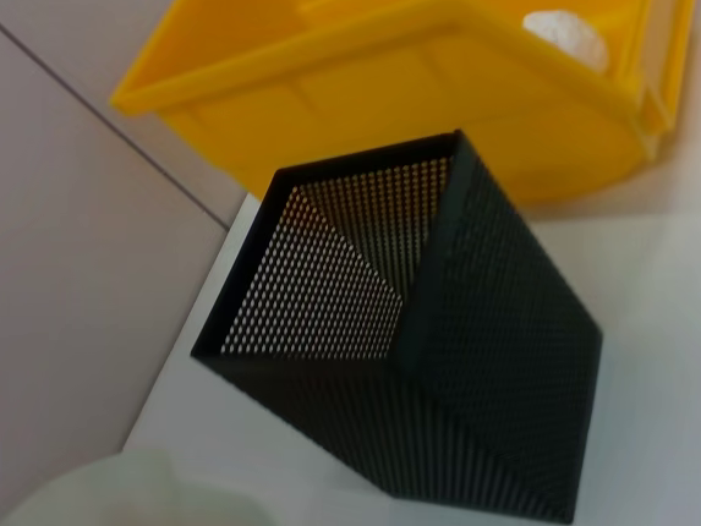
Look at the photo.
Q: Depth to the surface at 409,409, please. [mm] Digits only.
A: 187
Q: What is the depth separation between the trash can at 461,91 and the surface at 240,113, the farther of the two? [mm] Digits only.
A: 51
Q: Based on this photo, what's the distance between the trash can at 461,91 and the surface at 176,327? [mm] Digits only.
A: 226
